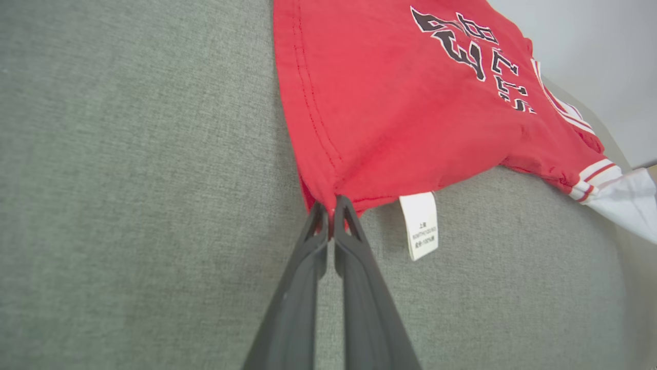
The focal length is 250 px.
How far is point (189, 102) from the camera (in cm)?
11.5
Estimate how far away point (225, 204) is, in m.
0.108
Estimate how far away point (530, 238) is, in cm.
18.6
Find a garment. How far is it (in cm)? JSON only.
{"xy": [421, 106], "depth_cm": 16.3}
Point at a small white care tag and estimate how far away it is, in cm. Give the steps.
Pixel: (418, 203)
Endpoints: (416, 194), (427, 253)
Span in the image = √((427 - 416)² + (253 - 194)²) = 60 px
True span ≈ 3.0 cm
Distance from the camera = focal length · true span / span in the image = 250 · 3.0 / 60 = 12.5 cm
